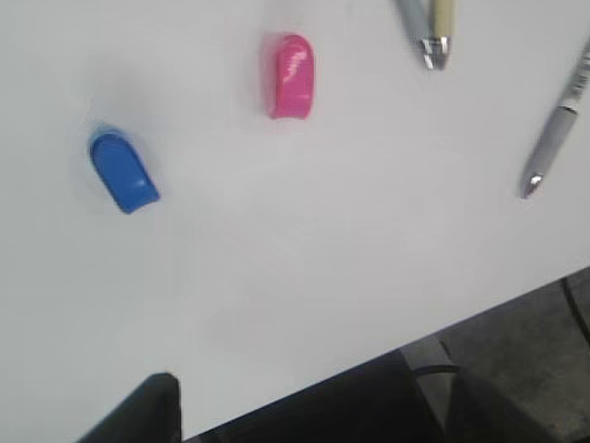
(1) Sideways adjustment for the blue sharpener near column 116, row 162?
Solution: left by 84 mm
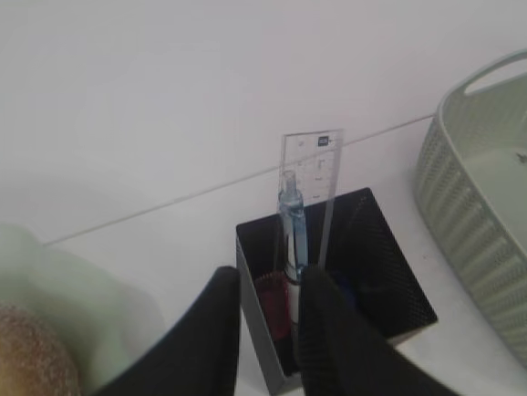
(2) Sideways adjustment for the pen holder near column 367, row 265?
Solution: right by 55 mm
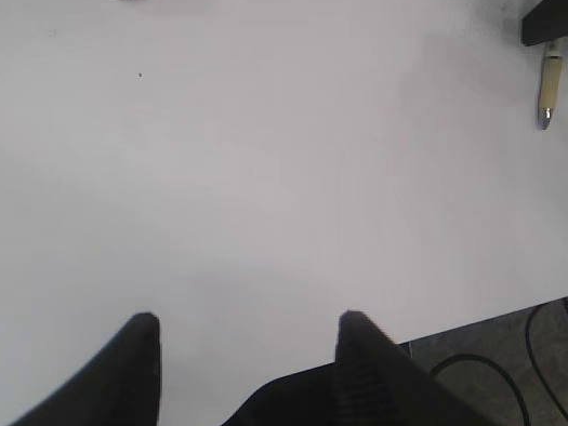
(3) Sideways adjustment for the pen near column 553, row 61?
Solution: right by 234 mm
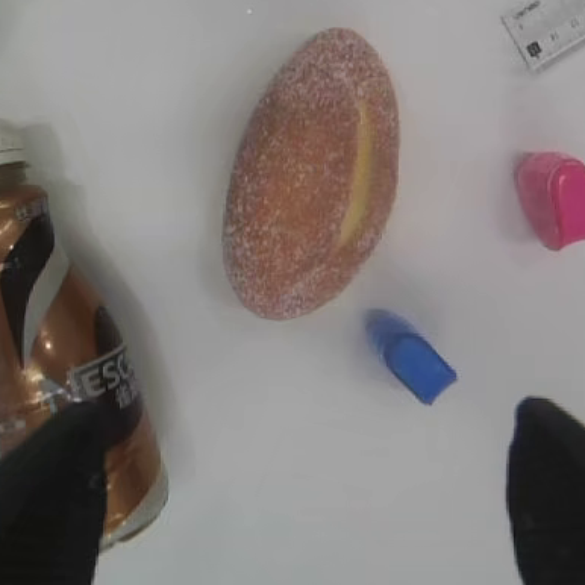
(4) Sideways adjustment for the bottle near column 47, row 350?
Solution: left by 92 mm
